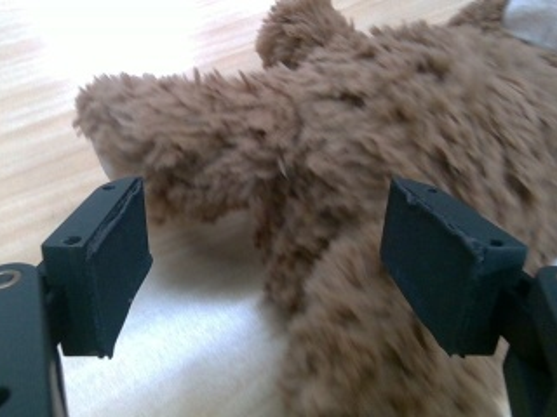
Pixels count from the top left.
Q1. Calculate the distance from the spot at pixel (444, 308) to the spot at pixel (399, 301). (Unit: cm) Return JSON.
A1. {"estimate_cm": 3.8}

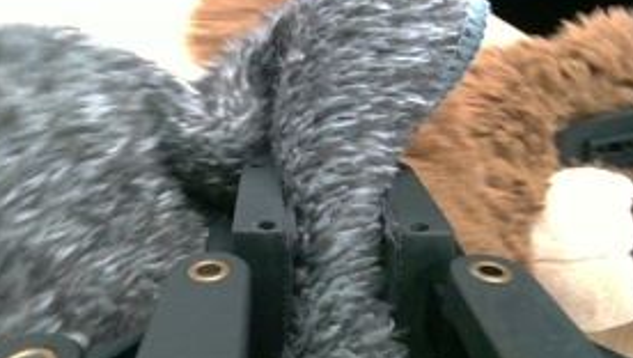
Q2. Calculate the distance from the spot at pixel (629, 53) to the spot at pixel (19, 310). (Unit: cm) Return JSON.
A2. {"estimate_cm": 23.1}

